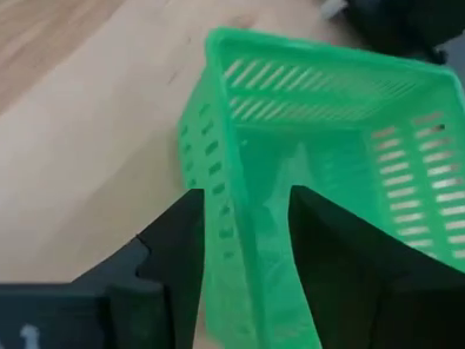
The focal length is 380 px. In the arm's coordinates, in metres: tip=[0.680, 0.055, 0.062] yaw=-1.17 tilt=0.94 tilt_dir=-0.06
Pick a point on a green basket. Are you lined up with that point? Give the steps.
Green basket: at (343, 120)
Spot straight below the gripper: (241, 205)
Offset right in the image: about 0.093 m
Offset up in the image: about 0.069 m
Image right, in the arm's axes = (cos(yaw), sin(yaw)) = (cos(-1.17), sin(-1.17)) = (0.390, -0.921)
Image up, in the arm's axes = (-sin(yaw), cos(yaw)) = (0.921, 0.390)
Move = offset right * image right + offset up * image up = 0.093 * (0.390, -0.921) + 0.069 * (0.921, 0.390) = (0.100, -0.059) m
Goal = tip + move = (0.680, 0.055) + (0.100, -0.059) = (0.780, -0.004) m
Length of the move = sqrt(0.100^2 + (-0.059)^2) = 0.116 m
Lined up (within 0.02 m)? 0.116 >= 0.02, so no
